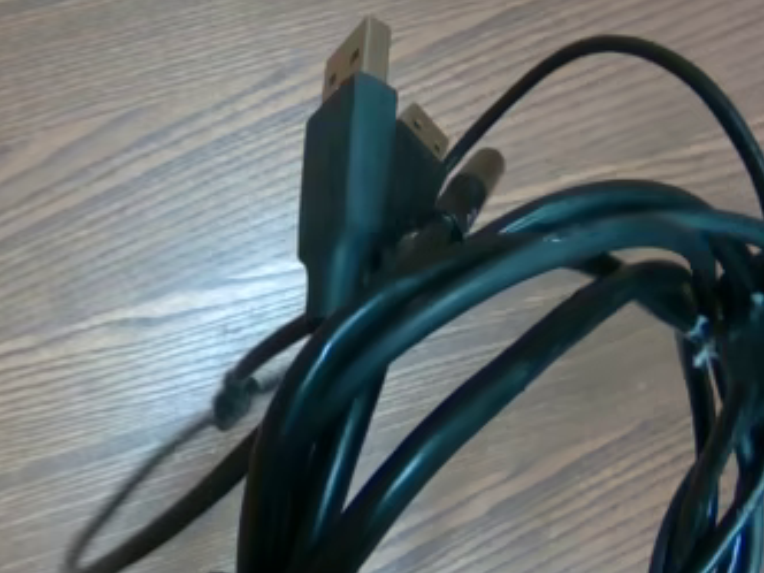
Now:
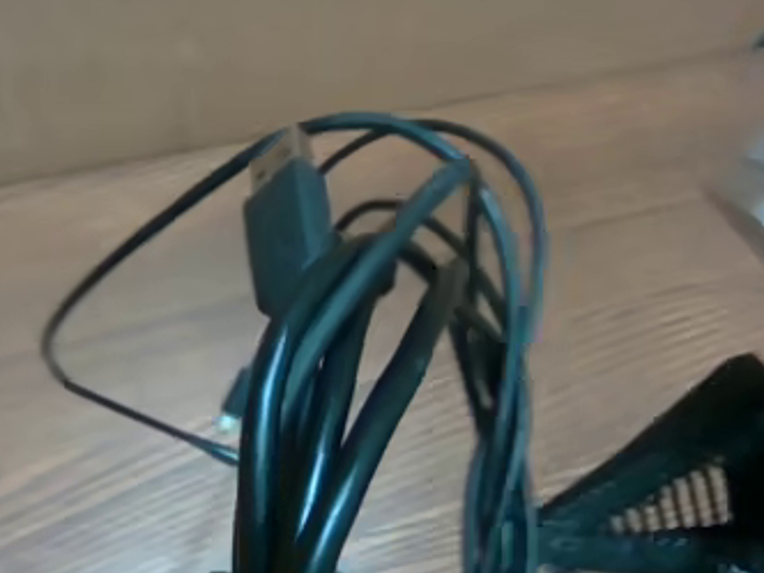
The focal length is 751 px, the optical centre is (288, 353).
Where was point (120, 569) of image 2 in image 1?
[163, 251]
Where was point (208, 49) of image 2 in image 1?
out of view
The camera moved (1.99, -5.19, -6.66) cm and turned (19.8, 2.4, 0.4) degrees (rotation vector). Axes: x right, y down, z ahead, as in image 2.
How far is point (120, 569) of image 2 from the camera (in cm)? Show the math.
Match in image 1: (163, 251)
Lens distortion: small
Corrected for the turn = (163, 251) rotated by (-19.8, -2.4, -0.4) degrees = (128, 515)
Shift in y = 515 - 569 = -54 px
Pixels from centre = 515 - 353 = 162 px
Depth = (focal length × move down - pixels from centre × move ahead) / shift = (751 × (-5.19) - 162 × (-6.66)) / (-54) = (-3897.69 - (-1078.92)) / (-54) = -2818.77 / (-54) = 52.2 cm
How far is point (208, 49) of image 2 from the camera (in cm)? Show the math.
Match in image 1: out of view, so can't triangulate
Depth ≈ 59.9 cm
